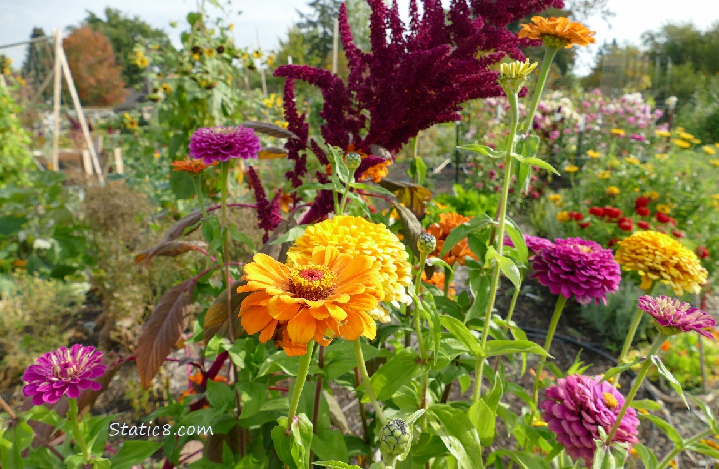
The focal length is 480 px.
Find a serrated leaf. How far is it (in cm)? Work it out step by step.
Location: (162, 329)
Edge pixels: (142, 387), (190, 279)
Size in the image = sqrt((190 - 142)**2 + (387 - 279)**2) = 118 px
Physical size ~ 11.4 cm
Distance = focal length * physical size / size in the image = 480 * 11.4 / 118 = 46.4 cm
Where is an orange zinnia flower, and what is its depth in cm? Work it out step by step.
Location: (311, 299)
Edge pixels: (241, 305), (382, 292)
Size in the image = sqrt((382 - 241)**2 + (305 - 292)**2) = 142 px
Physical size ~ 8.5 cm
Distance = focal length * physical size / size in the image = 480 * 8.5 / 142 = 28.7 cm
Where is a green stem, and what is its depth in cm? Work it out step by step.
Location: (498, 239)
Edge pixels: (474, 401), (516, 92)
Size in the image = sqrt((516 - 474)**2 + (401 - 92)**2) = 312 px
Physical size ~ 26.9 cm
Distance = focal length * physical size / size in the image = 480 * 26.9 / 312 = 41.4 cm
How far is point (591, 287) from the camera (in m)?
0.468
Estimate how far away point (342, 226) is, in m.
0.351
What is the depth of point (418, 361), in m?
0.387
